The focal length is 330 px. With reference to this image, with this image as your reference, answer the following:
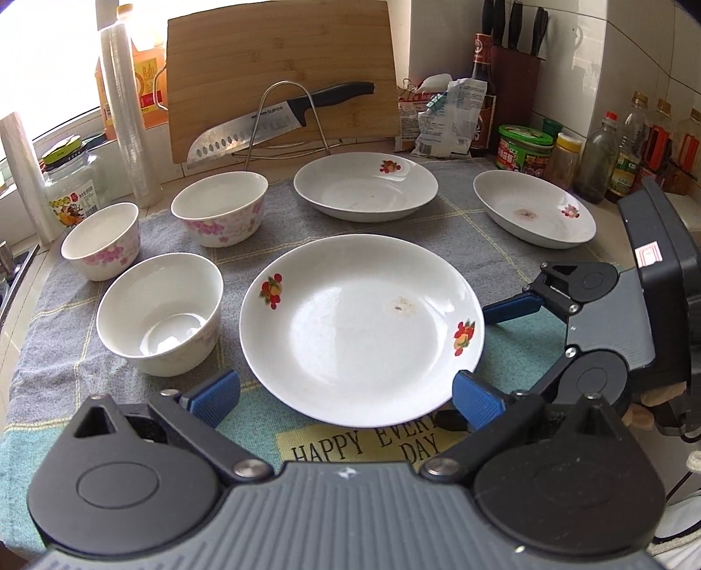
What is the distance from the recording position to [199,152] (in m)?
0.411

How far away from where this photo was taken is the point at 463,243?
349 mm

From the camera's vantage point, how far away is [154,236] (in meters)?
0.365

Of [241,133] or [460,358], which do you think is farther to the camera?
[241,133]

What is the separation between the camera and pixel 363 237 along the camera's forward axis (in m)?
0.298

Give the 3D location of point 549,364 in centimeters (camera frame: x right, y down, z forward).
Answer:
(17.0, 5.9, 23.2)

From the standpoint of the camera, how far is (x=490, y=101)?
46.8 centimetres

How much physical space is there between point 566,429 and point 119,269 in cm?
39.3

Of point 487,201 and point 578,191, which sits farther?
point 578,191

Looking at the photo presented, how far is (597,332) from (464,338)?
100mm

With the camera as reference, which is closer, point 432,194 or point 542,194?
point 432,194

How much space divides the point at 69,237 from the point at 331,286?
0.329m

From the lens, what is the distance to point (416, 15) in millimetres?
427

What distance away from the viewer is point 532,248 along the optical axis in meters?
0.345

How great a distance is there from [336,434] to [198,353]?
0.365 ft

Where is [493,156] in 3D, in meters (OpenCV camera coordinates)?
(0.289, -0.267, 0.555)

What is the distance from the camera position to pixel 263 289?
0.260m

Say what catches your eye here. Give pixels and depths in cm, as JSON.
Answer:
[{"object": "cloth mat", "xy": [373, 443], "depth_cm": 19.6}, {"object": "kitchen knife", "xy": [262, 130], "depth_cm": 42.0}]
